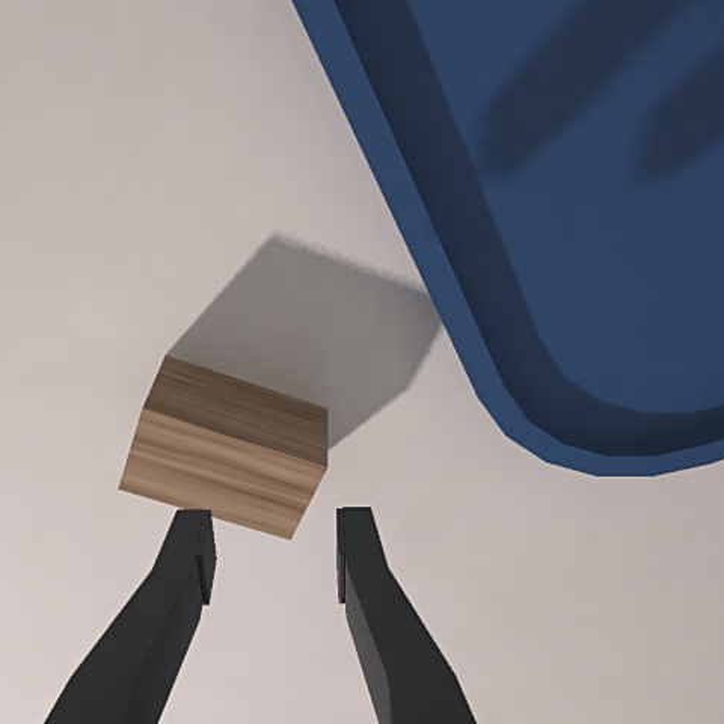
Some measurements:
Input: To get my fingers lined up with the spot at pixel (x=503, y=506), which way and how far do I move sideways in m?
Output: Right by 0.074m
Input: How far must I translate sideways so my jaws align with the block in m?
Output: Left by 0.014m
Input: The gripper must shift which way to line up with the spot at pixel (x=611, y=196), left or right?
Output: Right
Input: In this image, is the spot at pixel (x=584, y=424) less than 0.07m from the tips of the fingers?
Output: No
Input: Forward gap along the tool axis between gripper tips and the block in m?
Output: Roughly 0.030m
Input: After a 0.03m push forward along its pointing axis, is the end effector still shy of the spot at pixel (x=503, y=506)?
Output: Yes
